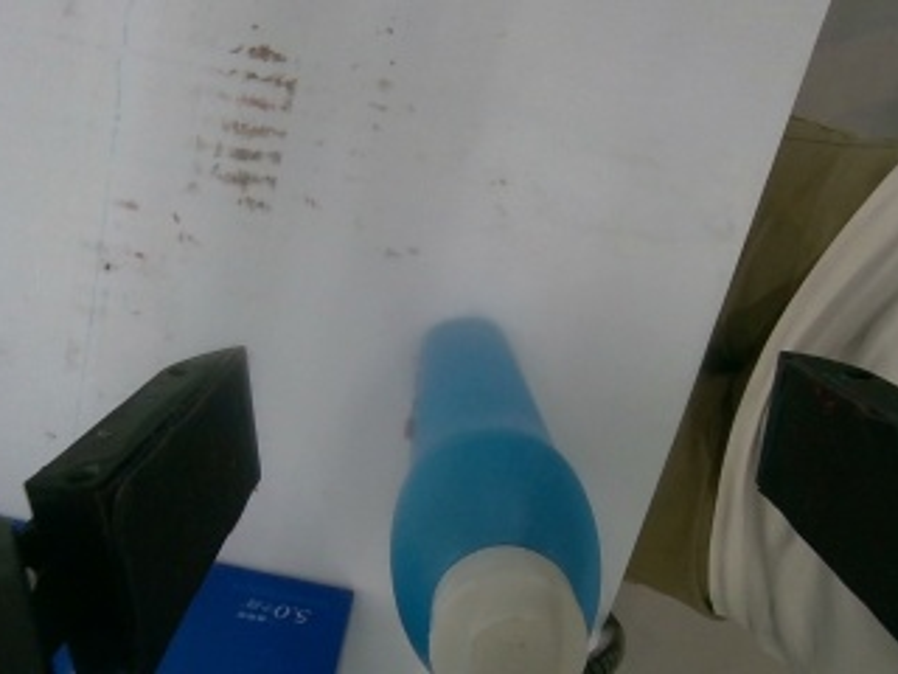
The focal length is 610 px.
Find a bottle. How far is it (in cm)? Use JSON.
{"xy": [492, 520], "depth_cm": 13.6}
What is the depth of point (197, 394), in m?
0.082
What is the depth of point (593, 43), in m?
0.274
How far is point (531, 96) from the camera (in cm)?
27.8
